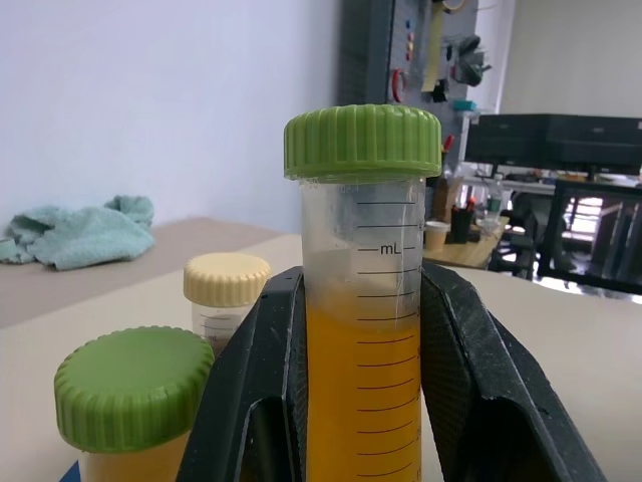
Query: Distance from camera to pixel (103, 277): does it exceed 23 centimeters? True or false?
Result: true
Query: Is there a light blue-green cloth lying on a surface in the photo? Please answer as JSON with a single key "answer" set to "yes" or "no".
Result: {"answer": "yes"}
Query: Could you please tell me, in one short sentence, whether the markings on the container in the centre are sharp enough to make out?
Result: Yes, the markings are in focus and the "mL" label is clearly legible.
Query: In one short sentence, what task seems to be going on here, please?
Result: A gripper seems to be holding or handling a capped tube of orange liquid.
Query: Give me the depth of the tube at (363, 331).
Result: 7.9 centimeters
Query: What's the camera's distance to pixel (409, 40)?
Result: 108.1 centimeters
